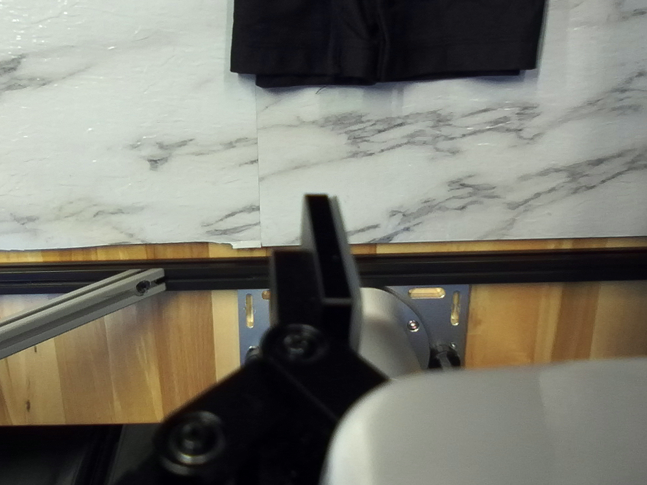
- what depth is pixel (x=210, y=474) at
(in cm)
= 9.2
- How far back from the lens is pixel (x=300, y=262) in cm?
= 13.5
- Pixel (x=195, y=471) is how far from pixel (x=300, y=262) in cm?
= 5.2
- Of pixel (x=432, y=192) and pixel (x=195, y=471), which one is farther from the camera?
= pixel (x=432, y=192)
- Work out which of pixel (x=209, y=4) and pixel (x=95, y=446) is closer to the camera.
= pixel (x=209, y=4)
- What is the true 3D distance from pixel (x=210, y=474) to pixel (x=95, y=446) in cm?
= 107.5
